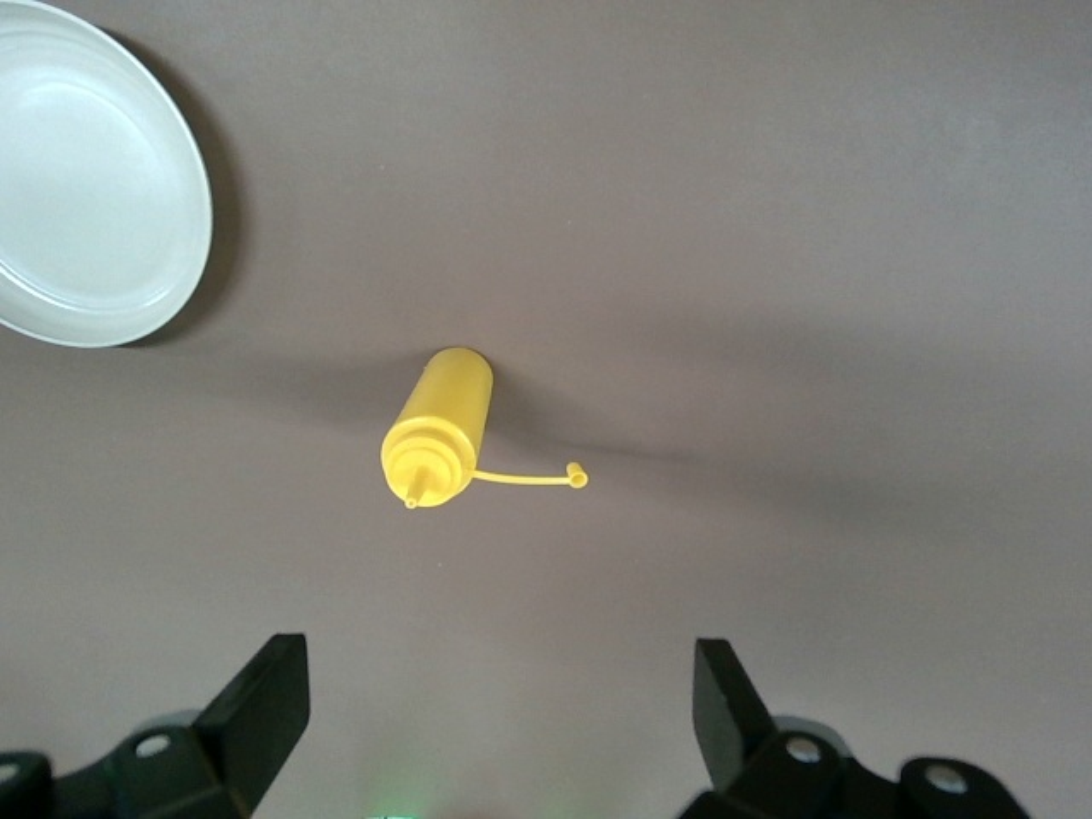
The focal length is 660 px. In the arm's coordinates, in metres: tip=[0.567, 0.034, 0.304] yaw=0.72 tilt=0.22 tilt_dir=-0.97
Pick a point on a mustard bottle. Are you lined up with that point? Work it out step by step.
Mustard bottle: at (439, 427)
Going straight down, the gripper lands at: (541, 351)
Error right in the picture ≈ -0.046 m
Error up in the picture ≈ -0.004 m
Picture right, in the arm's axes = (cos(yaw), sin(yaw)) = (cos(0.72), sin(0.72)) = (0.752, 0.659)
Picture up, in the arm's axes = (-sin(yaw), cos(yaw)) = (-0.659, 0.752)
Move = error right × picture right + error up × picture up = -0.046 × (0.752, 0.659) + (-0.004) × (-0.659, 0.752) = (-0.032, -0.033) m
Goal = tip + move = (0.567, 0.034) + (-0.032, -0.033) = (0.535, 0.001) m
Distance to move = √((-0.032)² + (-0.033)²) = 0.046 m
Lined up (within 0.02 m)? 0.046 ≥ 0.02, so no
